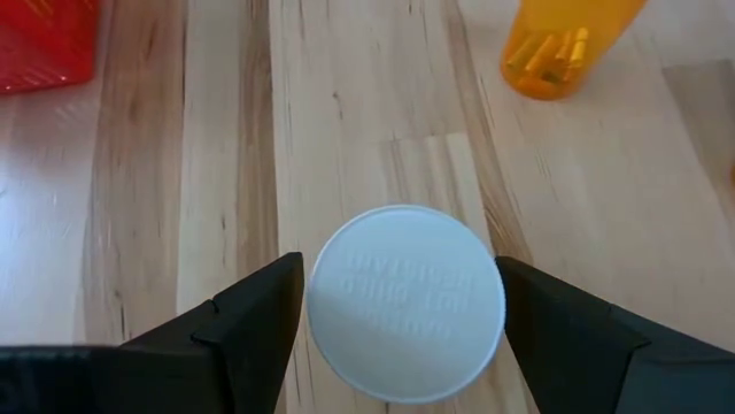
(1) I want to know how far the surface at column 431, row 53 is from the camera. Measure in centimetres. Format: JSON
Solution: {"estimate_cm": 18.1}
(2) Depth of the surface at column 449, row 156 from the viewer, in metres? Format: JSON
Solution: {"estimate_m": 0.164}
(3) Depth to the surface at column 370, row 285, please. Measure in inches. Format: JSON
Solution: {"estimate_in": 3.3}
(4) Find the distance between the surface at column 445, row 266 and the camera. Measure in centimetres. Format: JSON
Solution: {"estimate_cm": 8.5}
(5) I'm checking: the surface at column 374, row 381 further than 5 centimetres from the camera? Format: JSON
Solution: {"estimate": true}
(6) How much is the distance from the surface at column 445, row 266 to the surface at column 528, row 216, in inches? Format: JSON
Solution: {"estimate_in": 3.3}
